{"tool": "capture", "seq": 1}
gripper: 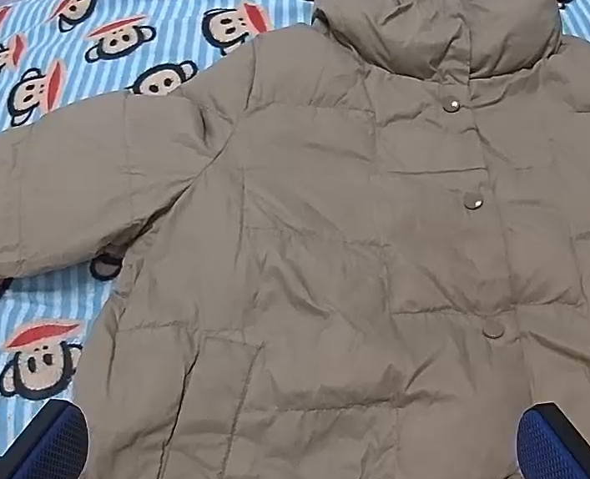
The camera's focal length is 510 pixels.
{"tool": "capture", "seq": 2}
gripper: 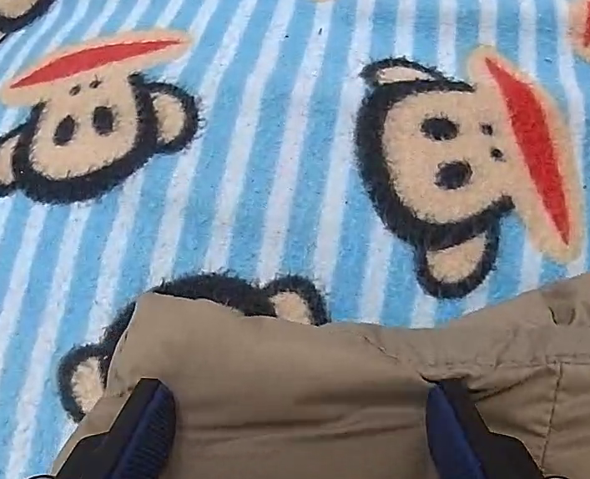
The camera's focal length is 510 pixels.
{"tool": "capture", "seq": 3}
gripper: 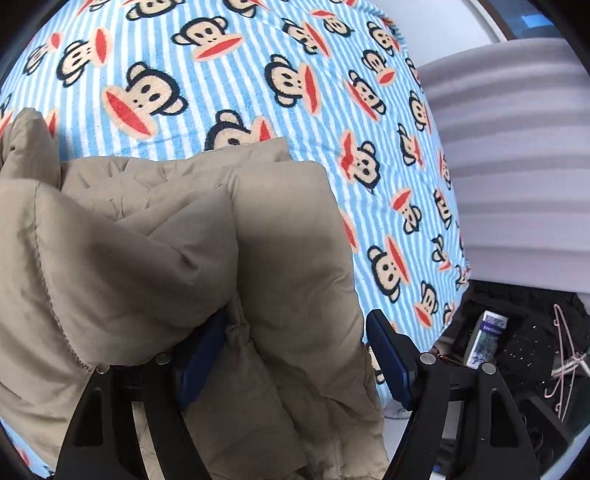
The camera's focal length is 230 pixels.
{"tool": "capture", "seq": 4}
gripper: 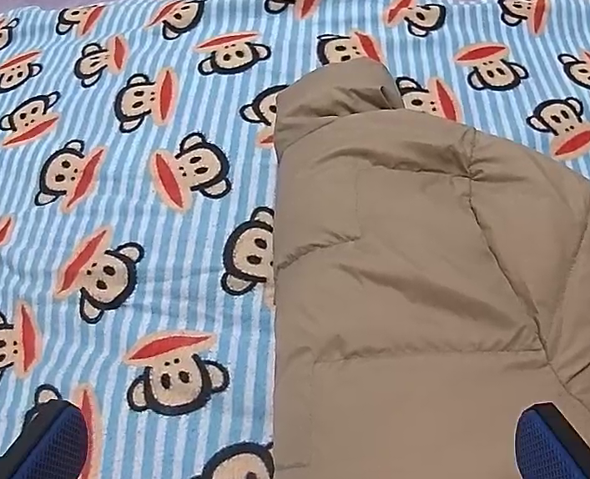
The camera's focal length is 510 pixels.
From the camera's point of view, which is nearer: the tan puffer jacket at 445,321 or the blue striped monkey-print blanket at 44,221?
the tan puffer jacket

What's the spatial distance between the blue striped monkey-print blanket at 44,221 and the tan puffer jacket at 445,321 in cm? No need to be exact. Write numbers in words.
thirty-six centimetres

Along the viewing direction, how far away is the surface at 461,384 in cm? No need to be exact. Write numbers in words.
twenty-six centimetres

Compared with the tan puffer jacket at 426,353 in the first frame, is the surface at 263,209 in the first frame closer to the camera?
no

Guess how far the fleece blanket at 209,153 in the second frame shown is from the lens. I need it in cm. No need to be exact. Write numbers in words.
fifteen centimetres

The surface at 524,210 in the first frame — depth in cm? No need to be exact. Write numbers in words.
thirty-six centimetres

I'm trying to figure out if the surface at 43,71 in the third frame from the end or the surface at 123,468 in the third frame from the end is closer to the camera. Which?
the surface at 123,468 in the third frame from the end

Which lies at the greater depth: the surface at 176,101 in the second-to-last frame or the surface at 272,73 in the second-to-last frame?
the surface at 272,73 in the second-to-last frame

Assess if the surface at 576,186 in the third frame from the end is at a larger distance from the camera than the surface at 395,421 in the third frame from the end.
yes

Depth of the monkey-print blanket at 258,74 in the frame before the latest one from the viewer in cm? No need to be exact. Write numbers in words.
eighteen centimetres

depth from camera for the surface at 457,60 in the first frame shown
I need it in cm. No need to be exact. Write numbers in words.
forty-two centimetres

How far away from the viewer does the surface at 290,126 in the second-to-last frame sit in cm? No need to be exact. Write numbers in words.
twenty-one centimetres

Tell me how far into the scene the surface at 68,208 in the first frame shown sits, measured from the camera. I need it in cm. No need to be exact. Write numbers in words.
thirty-seven centimetres

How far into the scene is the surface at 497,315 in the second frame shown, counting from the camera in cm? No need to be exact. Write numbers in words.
twelve centimetres

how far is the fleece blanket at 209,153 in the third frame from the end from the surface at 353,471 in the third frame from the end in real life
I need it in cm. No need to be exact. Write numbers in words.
ten centimetres

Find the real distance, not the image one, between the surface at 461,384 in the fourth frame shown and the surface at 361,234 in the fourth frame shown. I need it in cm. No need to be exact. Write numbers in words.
eleven centimetres

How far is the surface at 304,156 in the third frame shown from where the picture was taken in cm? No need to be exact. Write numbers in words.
twenty-one centimetres

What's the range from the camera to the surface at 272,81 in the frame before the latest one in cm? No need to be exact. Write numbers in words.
nineteen centimetres

